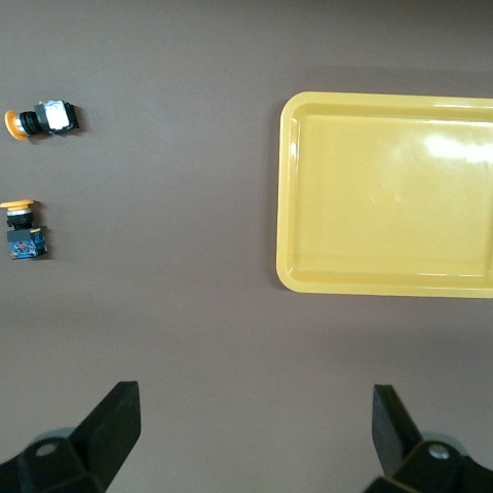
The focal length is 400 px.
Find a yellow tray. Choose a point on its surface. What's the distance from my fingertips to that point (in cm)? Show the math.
Where the fingertips would meet: at (259, 392), depth ≈ 16.4 cm
Yellow tray: at (403, 189), depth ≈ 55.2 cm
Ahead = object depth − fingertip depth = 55.2 − 16.4 = 38.8 cm
Right of the fingertips ≈ 17.4 cm
Down from the fingertips ≈ -14.1 cm
Total distance = √(ahead² + right² + down²) = √(38.8² + 17.4² + (-14.1)²) = 44.8 cm
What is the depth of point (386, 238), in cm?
56.4
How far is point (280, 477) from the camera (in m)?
0.625
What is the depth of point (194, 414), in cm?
60.8
